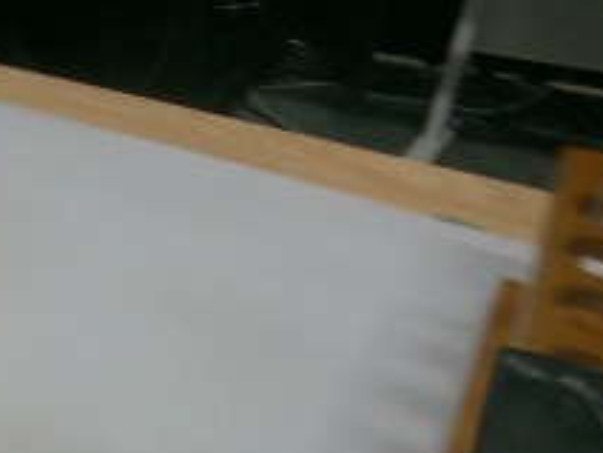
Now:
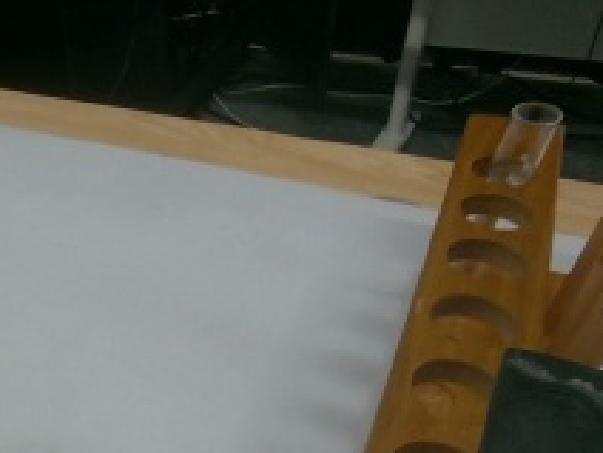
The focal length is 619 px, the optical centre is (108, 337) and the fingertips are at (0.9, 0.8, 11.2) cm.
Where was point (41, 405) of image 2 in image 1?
[91, 416]
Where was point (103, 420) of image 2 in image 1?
[157, 436]
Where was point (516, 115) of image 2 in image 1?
out of view
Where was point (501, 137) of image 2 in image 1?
out of view
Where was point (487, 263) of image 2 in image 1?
[593, 312]
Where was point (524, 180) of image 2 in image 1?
out of view
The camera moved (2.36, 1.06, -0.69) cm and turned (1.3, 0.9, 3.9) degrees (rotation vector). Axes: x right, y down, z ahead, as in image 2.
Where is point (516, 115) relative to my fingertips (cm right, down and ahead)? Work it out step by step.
Match in image 1: out of view, so can't triangulate
Depth ≈ 21.2 cm
Right of the camera ≈ 14.1 cm
Down from the camera ≈ -7.7 cm
From the fingertips = (right, down, depth) - fingertips = (14.1, -7.7, 21.2) - (0.9, 0.8, 11.2) = (13.2, -8.5, 10.0) cm
If I closed now, would that point be between the fingertips? no
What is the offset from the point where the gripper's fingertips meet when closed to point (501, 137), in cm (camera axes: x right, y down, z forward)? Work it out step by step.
Match in image 1: out of view, so can't triangulate
Depth ≈ 24.3 cm
Right of the camera ≈ 15.6 cm
Down from the camera ≈ -7.9 cm
From the fingertips = (right, down, depth) - fingertips = (15.6, -7.9, 24.3) - (0.9, 0.8, 11.2) = (14.7, -8.7, 13.1) cm
If I closed now, would that point be between the fingertips? no
